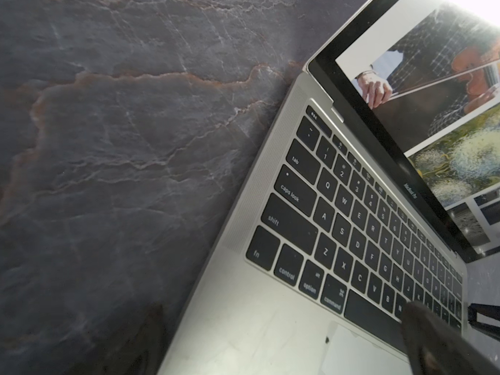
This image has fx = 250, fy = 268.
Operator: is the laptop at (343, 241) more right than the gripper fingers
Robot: yes
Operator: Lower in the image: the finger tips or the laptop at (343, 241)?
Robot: the finger tips
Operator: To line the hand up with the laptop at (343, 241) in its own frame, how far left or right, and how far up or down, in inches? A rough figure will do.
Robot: right by 2 in, down by 1 in
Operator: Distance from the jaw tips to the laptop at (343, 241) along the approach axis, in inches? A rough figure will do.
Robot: 3 in
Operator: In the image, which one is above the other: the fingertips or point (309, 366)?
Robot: the fingertips
